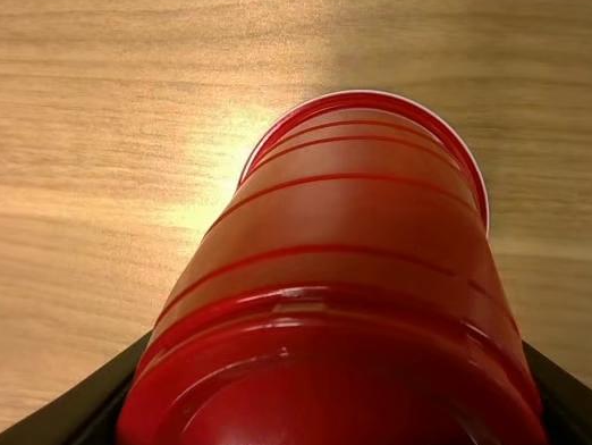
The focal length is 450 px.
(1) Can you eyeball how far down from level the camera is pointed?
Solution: 67°.
